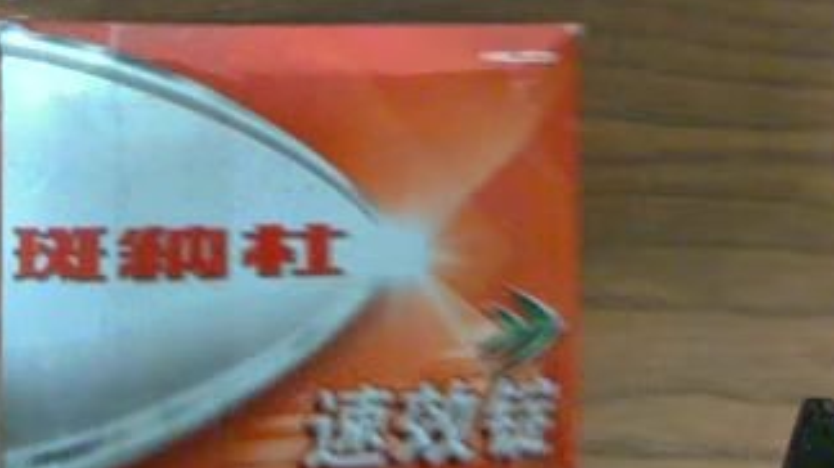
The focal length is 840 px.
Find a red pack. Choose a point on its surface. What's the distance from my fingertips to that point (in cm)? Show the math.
Where the fingertips would meet: pixel (369, 465), depth ≈ 9.5 cm
Red pack: pixel (289, 204), depth ≈ 9.4 cm
Forward = object depth - fingertip depth = 9.4 - 9.5 = -0.1 cm
Right of the fingertips ≈ -0.9 cm
Down from the fingertips ≈ -3.0 cm
Straight-line distance = √(forward² + right² + down²) = √((-0.1)² + (-0.9)² + (-3.0)²) = 3.1 cm
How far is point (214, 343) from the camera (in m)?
0.09
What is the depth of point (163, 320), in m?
0.09
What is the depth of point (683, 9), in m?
0.14
